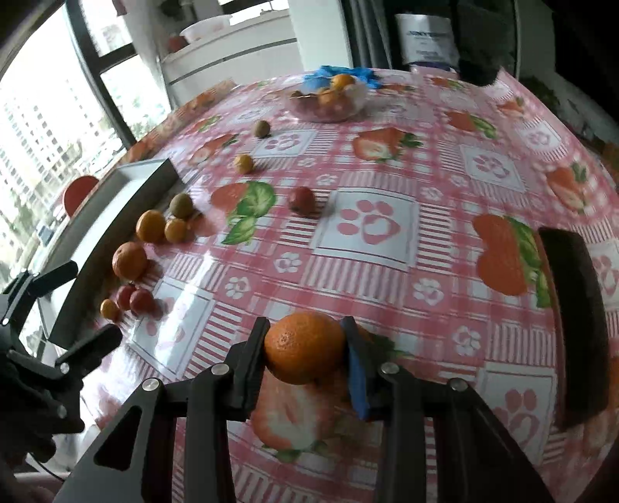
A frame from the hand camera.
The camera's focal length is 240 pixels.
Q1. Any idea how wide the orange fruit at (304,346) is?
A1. 3.4 centimetres.

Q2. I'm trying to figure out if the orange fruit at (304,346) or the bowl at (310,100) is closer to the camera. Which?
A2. The orange fruit.

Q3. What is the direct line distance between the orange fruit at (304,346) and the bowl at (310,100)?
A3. 29.5 centimetres.

